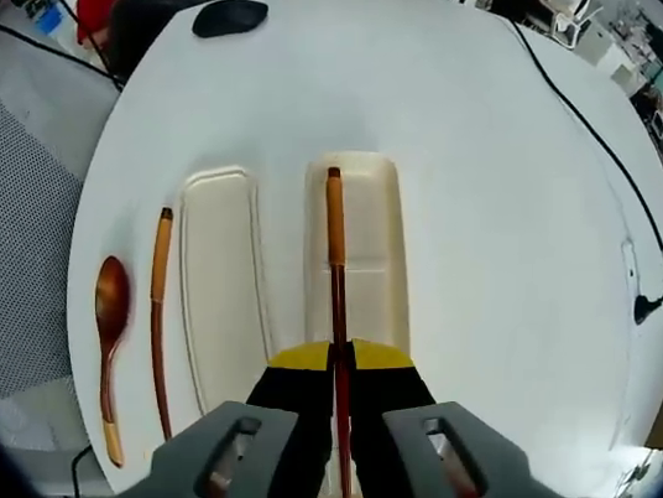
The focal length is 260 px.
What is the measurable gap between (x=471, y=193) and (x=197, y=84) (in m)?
0.257

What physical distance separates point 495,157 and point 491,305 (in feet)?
0.386

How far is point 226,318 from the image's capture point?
14.1 cm

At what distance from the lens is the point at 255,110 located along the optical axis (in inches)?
7.00

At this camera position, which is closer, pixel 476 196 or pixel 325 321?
pixel 325 321

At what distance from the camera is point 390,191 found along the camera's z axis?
0.157 meters

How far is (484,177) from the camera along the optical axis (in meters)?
0.169

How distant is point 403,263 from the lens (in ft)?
0.484

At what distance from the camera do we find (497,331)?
14.3 centimetres

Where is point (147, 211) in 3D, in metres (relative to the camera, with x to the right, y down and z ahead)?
(-0.135, -0.025, 0.156)

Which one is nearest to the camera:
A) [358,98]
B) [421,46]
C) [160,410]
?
[160,410]

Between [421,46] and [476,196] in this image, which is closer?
[476,196]

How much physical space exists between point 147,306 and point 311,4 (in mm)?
382

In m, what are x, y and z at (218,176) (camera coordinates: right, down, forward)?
(-0.078, -0.048, 0.163)

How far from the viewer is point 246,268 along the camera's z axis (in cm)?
14.9

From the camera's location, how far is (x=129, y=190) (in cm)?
16.0

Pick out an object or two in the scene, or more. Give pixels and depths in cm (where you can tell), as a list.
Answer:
- wooden spoon [109, 332]
- white table [507, 221]: 16.1 cm

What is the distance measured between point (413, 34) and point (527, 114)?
0.520 feet
